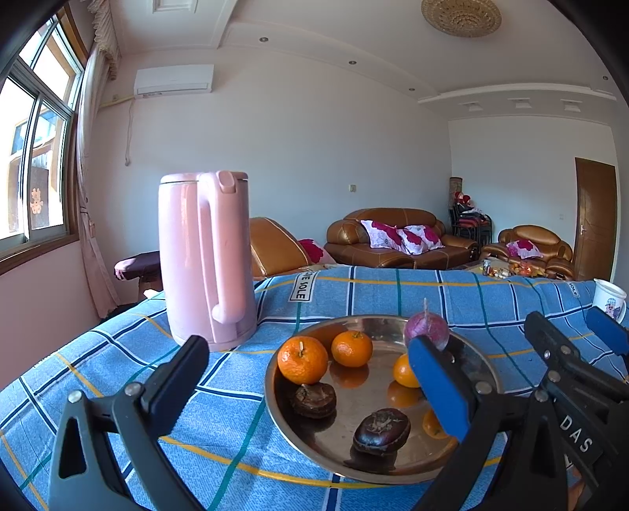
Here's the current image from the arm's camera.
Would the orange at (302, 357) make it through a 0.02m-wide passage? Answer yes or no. No
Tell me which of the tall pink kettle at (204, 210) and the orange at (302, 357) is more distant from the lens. The tall pink kettle is further away.
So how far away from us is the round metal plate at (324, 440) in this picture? Around 16.3cm.
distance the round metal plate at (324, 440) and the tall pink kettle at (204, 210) Roughly 24.9cm in a straight line.
